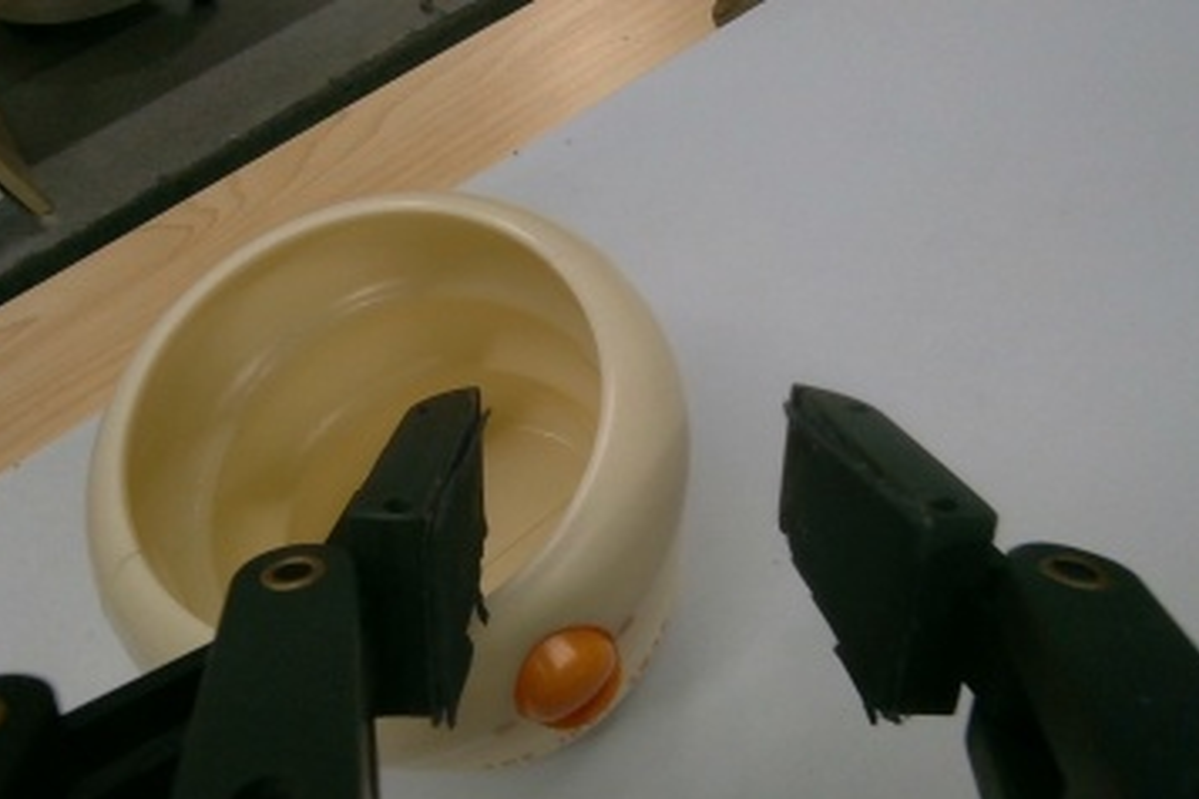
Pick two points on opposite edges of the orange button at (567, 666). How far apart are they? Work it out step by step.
Actual size: about 1.3 cm
Edges: (567, 629), (567, 726)
Apparent size = 726 - 629 = 97 px
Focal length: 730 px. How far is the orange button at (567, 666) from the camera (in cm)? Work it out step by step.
Depth = focal length * actual size / apparent size = 730 * 1.3 / 97 = 9.8 cm
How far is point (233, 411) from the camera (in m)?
0.149
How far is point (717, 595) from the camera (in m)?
0.192
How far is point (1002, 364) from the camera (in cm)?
21.4
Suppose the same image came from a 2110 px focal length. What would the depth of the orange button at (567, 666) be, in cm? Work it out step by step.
Depth = focal length * actual size / apparent size = 2110 * 1.3 / 97 = 28.3 cm
